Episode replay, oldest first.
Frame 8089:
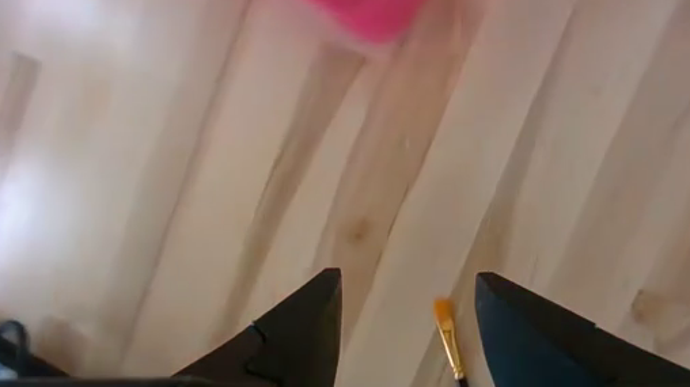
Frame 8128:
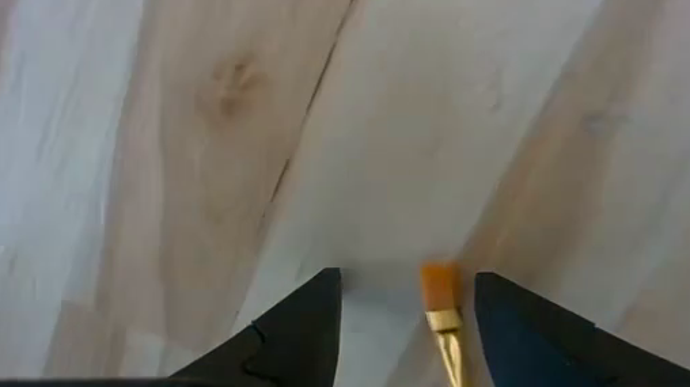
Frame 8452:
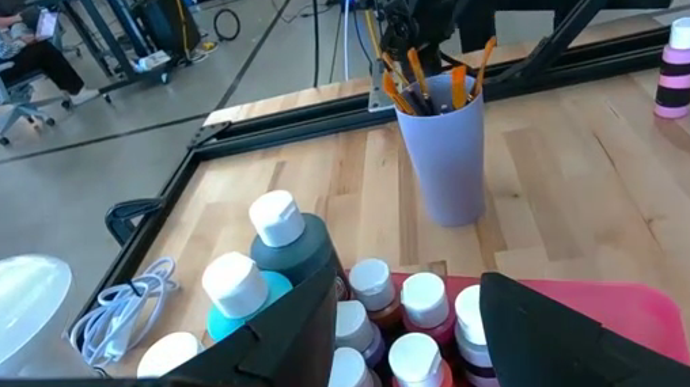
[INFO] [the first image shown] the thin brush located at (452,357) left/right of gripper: right
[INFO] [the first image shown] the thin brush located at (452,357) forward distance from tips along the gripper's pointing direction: 5in
